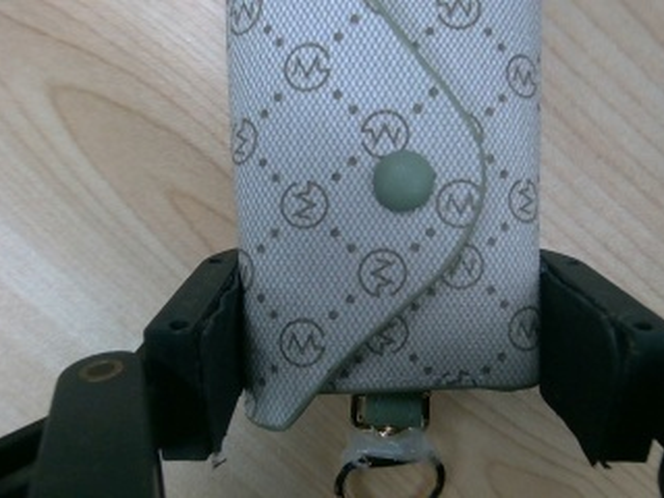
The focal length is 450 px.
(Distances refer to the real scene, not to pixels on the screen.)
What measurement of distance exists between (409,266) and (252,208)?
0.027 meters

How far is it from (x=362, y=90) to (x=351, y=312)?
3.5 cm

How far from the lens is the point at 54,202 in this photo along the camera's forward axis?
0.116m

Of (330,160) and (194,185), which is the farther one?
(194,185)

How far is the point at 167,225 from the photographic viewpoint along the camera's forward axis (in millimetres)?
116

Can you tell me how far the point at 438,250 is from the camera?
2.77 inches

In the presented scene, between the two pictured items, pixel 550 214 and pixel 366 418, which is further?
pixel 550 214

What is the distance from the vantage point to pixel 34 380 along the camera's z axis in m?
0.120

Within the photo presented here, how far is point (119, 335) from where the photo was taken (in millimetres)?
118

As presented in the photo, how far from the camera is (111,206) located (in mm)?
116

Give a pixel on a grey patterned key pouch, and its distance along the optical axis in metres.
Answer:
(389, 156), 0.070 metres

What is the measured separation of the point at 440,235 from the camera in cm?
7.0

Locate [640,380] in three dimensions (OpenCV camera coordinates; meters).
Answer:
(0.044, 0.019, 0.062)

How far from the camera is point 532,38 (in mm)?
74

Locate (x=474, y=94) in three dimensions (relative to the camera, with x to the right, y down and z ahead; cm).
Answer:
(2.3, -2.5, 7.2)

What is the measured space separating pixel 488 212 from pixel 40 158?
0.358 ft

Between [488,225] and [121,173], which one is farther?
[121,173]

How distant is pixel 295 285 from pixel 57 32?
9.5 centimetres
